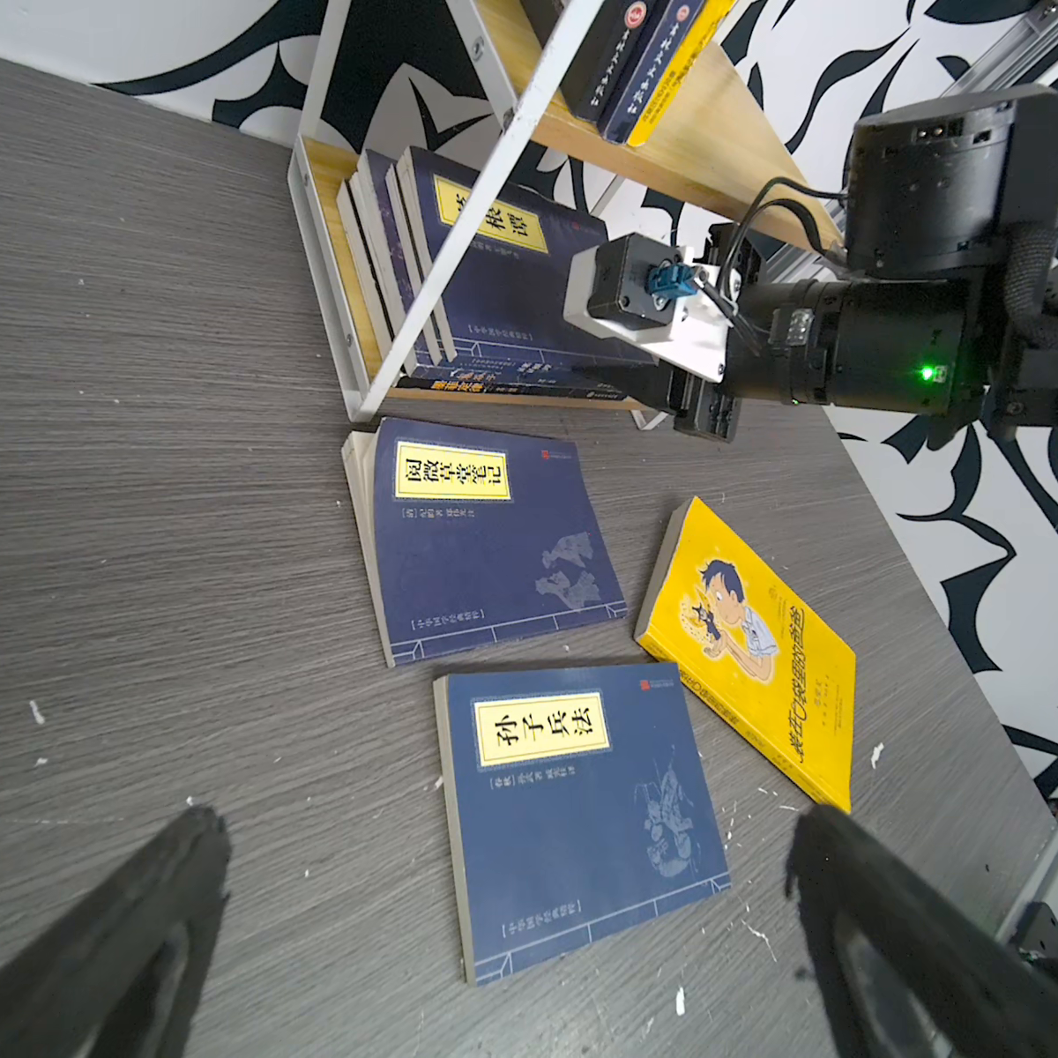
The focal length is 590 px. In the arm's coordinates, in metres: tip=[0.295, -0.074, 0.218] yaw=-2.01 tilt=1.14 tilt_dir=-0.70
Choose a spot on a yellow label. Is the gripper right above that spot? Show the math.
Yellow label: pixel (557, 725)
Spot straight below the gripper: (249, 909)
Error right in the picture ≈ 0.154 m
Error up in the picture ≈ 0.089 m
Picture right, in the arm's axes = (cos(yaw), sin(yaw)) = (cos(-2.01), sin(-2.01)) = (-0.425, -0.905)
Picture up, in the arm's axes = (-sin(yaw), cos(yaw)) = (0.905, -0.425)
Move = error right * picture right + error up * picture up = 0.154 * (-0.425, -0.905) + 0.089 * (0.905, -0.425) = (0.015, -0.177) m
New position = tip + move = (0.295, -0.074) + (0.015, -0.177) = (0.310, -0.251) m
Length of the move = sqrt(0.015^2 + (-0.177)^2) = 0.178 m
Lined up (within 0.02 m)? 0.178 >= 0.02, so no
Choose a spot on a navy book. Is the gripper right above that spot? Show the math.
Navy book: pixel (586, 846)
Spot straight below the gripper: (249, 909)
Error right in the picture ≈ 0.172 m
Error up in the picture ≈ 0.030 m
Picture right, in the arm's axes = (cos(yaw), sin(yaw)) = (cos(-2.01), sin(-2.01)) = (-0.425, -0.905)
Picture up, in the arm's axes = (-sin(yaw), cos(yaw)) = (0.905, -0.425)
Move = error right * picture right + error up * picture up = 0.172 * (-0.425, -0.905) + 0.030 * (0.905, -0.425) = (-0.046, -0.168) m
New position = tip + move = (0.295, -0.074) + (-0.046, -0.168) = (0.249, -0.242) m
Length of the move = sqrt((-0.046)^2 + (-0.168)^2) = 0.174 m
Lined up (within 0.02 m)? 0.174 >= 0.02, so no
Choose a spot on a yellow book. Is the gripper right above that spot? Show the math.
Yellow book: pixel (763, 659)
Spot straight below the gripper: (249, 909)
Error right in the picture ≈ 0.353 m
Error up in the picture ≈ 0.161 m
Picture right, in the arm's axes = (cos(yaw), sin(yaw)) = (cos(-2.01), sin(-2.01)) = (-0.425, -0.905)
Picture up, in the arm's axes = (-sin(yaw), cos(yaw)) = (0.905, -0.425)
Move = error right * picture right + error up * picture up = 0.353 * (-0.425, -0.905) + 0.161 * (0.905, -0.425) = (-0.004, -0.388) m
New position = tip + move = (0.295, -0.074) + (-0.004, -0.388) = (0.291, -0.462) m
Length of the move = sqrt((-0.004)^2 + (-0.388)^2) = 0.388 m
Lined up (within 0.02 m)? 0.388 >= 0.02, so no
